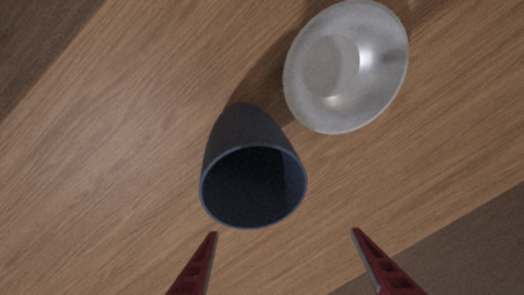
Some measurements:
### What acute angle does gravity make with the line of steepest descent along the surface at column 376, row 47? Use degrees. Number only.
44

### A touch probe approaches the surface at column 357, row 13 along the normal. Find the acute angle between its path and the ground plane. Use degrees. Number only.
30

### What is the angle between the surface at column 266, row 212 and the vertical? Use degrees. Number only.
0

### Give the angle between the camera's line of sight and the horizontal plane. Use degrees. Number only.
59

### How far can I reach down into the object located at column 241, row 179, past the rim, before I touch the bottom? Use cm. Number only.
11

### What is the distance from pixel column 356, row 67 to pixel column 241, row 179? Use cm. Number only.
17

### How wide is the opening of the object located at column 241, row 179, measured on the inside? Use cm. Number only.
7

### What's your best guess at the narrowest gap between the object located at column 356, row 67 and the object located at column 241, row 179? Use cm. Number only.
2

